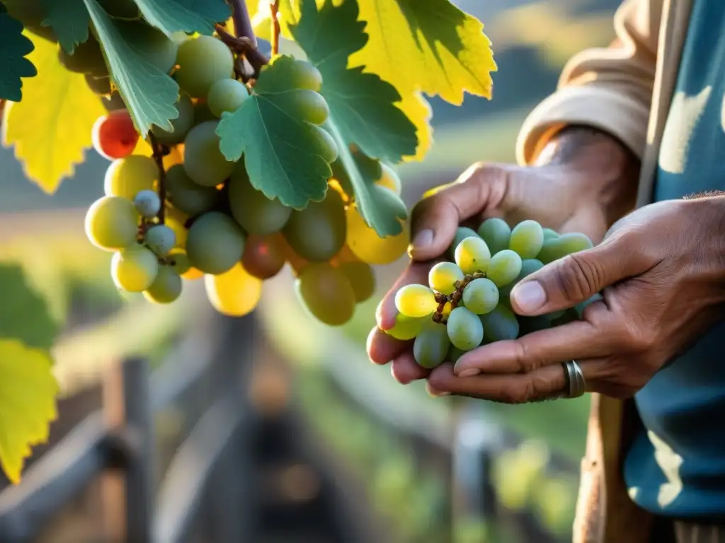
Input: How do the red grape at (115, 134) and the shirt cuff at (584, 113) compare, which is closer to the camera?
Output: red grape
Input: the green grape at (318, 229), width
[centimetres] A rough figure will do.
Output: 3
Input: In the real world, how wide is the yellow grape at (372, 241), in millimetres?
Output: 26
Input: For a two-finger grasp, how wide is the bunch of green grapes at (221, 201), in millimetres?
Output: 163
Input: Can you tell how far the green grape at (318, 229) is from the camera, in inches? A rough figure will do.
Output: 20
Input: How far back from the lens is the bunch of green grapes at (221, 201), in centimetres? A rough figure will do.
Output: 51
